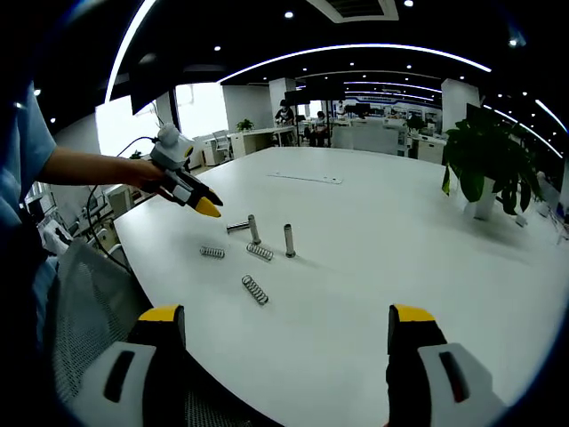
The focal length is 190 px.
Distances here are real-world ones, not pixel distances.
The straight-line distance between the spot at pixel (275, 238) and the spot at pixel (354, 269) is 15.9 centimetres.
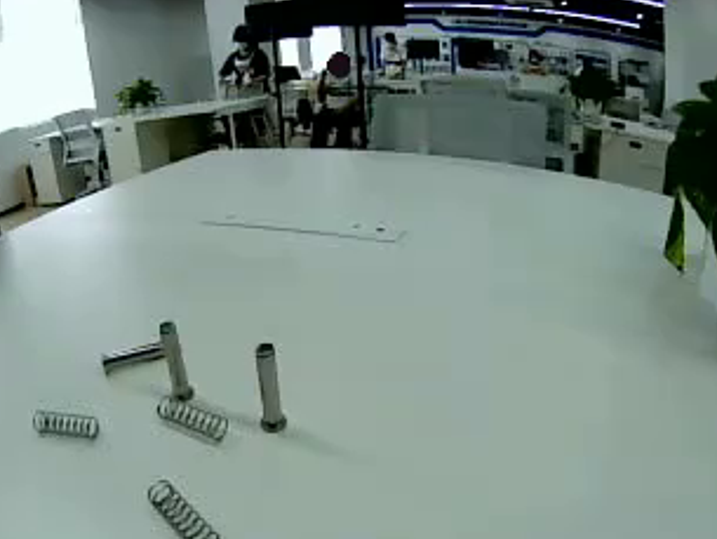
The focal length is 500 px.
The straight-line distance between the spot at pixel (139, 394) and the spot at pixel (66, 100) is 532.9 centimetres.
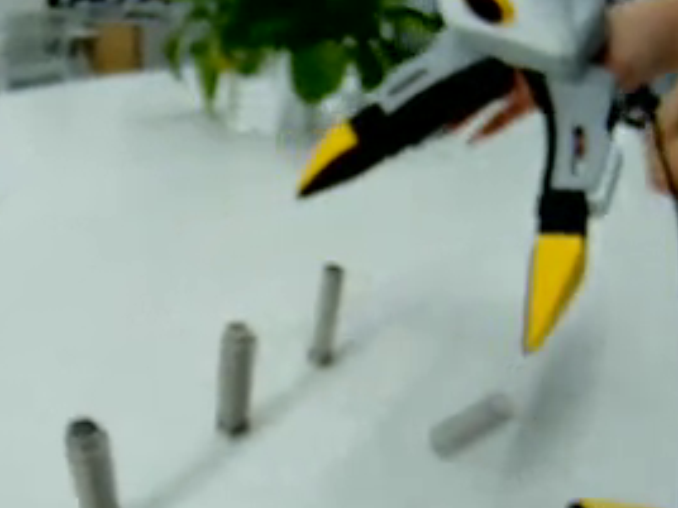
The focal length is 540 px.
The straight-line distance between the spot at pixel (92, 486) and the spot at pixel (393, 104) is 23.2 centimetres.
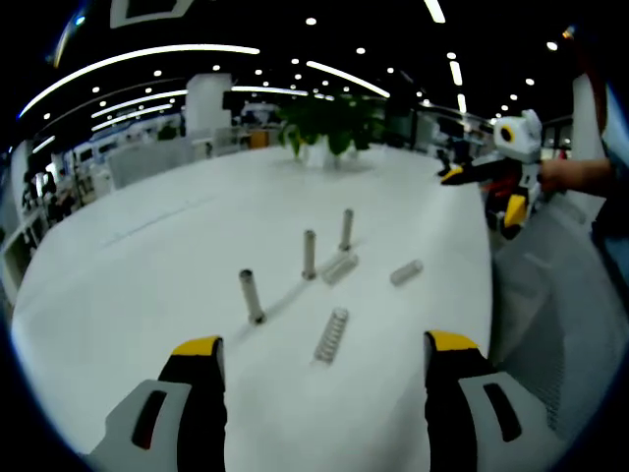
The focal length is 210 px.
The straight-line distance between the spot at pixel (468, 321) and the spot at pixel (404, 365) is 10.1 centimetres.
